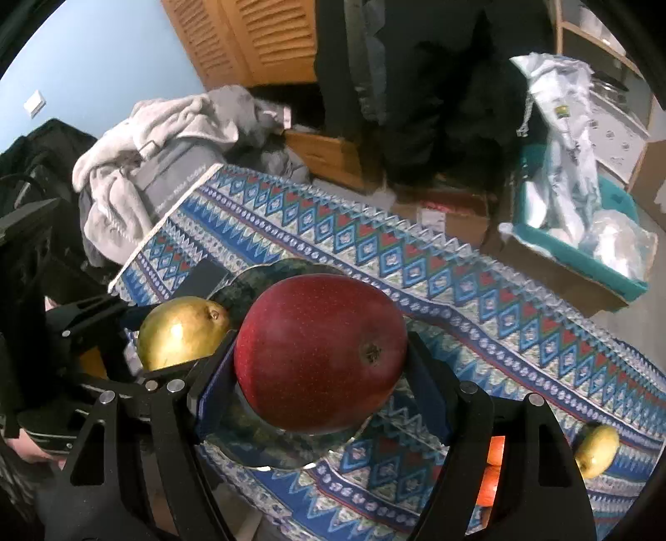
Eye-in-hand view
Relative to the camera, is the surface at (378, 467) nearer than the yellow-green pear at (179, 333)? no
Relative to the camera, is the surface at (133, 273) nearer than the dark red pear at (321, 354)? no
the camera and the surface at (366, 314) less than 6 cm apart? no
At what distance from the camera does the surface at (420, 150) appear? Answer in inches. about 17.8 in
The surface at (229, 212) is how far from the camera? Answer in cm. about 45.5 cm
